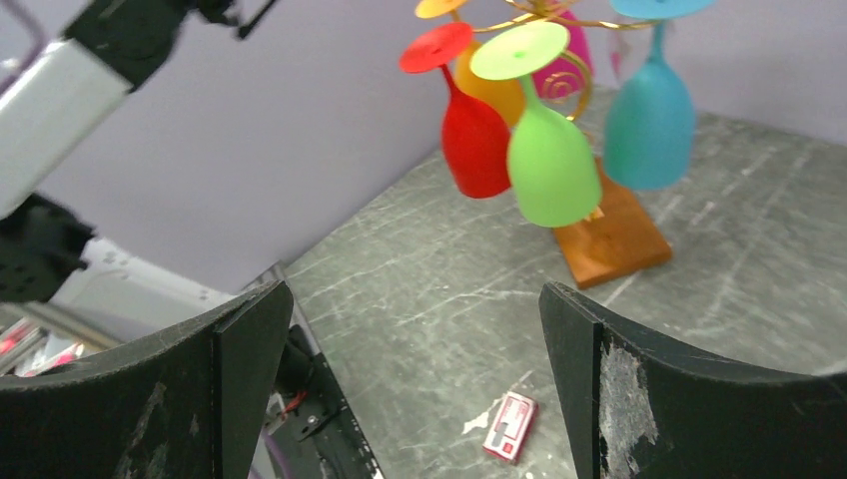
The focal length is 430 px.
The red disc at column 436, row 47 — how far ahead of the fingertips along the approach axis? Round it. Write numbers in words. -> thirty-one centimetres
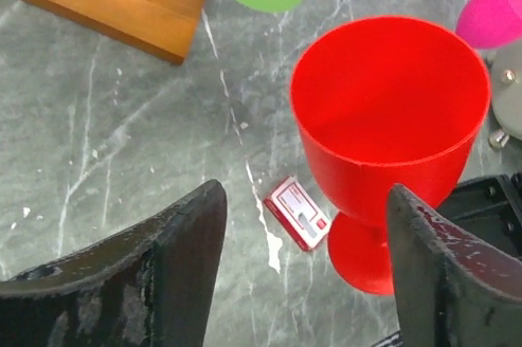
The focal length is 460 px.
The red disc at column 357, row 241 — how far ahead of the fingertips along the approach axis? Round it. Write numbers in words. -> six centimetres
